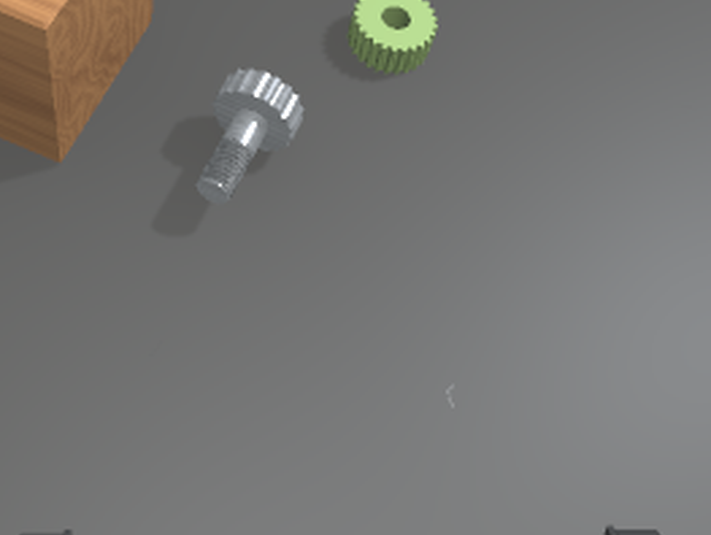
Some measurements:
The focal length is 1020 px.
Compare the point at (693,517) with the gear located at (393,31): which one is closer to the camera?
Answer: The point at (693,517).
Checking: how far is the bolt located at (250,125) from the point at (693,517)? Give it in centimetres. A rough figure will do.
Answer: ~12 centimeters.
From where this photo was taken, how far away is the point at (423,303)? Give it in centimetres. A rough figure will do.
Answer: ~22 centimeters.
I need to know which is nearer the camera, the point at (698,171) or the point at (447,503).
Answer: The point at (447,503).
